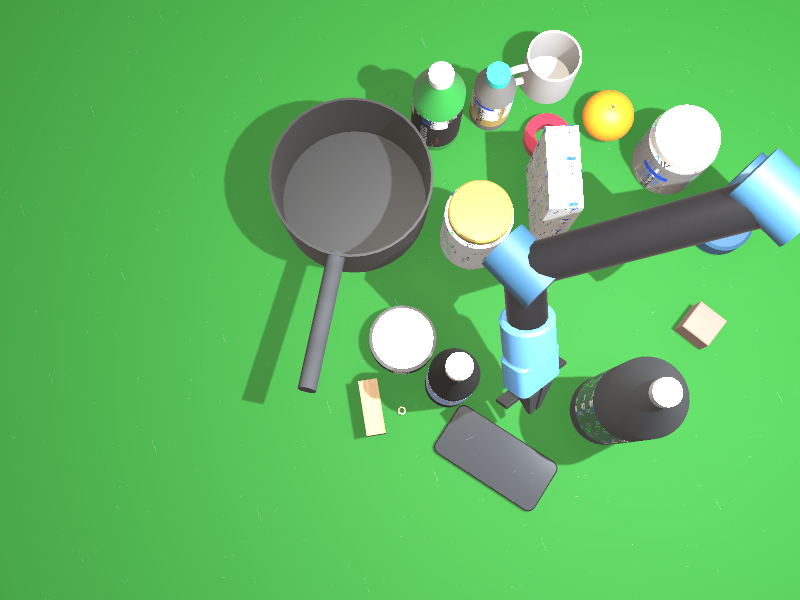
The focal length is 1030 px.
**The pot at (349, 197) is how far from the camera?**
The pot at (349, 197) appears at a camera distance of 1.36 metres.

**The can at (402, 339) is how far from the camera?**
Along the camera's viewing axis, the can at (402, 339) is 1.30 metres out.

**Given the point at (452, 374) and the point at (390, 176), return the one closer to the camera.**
Between the point at (390, 176) and the point at (452, 374), the nearer to the camera turns out to be the point at (452, 374).

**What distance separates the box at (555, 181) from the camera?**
Along the camera's viewing axis, the box at (555, 181) is 1.19 metres out.

